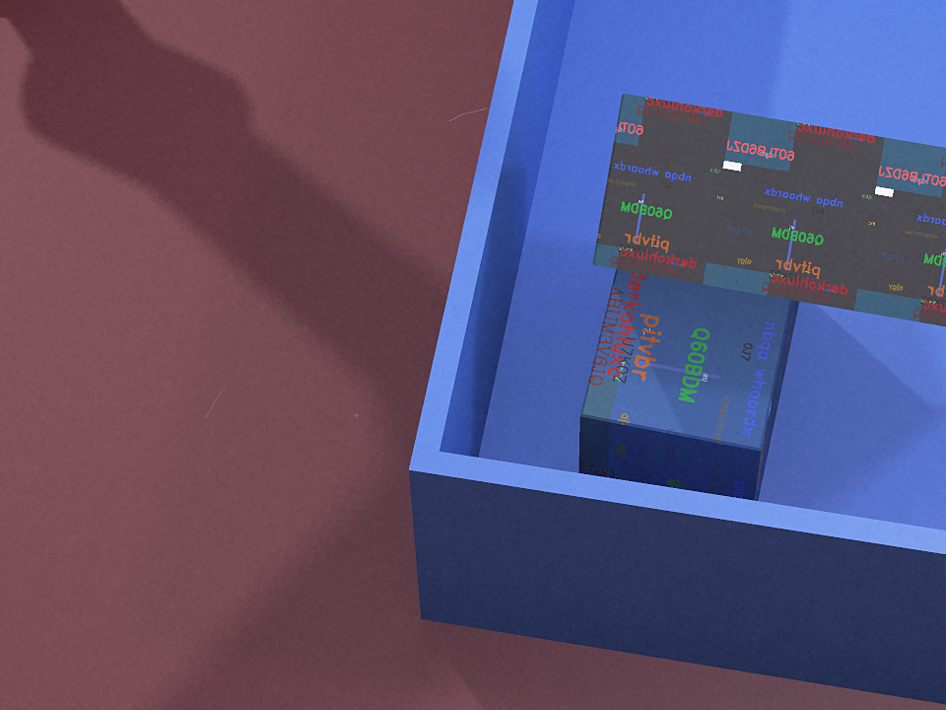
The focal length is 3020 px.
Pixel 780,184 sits 41 in from the camera.
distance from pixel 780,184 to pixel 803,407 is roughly 6 in
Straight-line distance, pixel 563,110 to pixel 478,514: 10 in.
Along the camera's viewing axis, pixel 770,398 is 43 in out.
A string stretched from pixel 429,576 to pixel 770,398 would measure 6 in.
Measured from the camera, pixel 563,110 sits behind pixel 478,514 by 8 in.
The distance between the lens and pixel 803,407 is 47 in.
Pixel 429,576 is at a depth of 44 in.
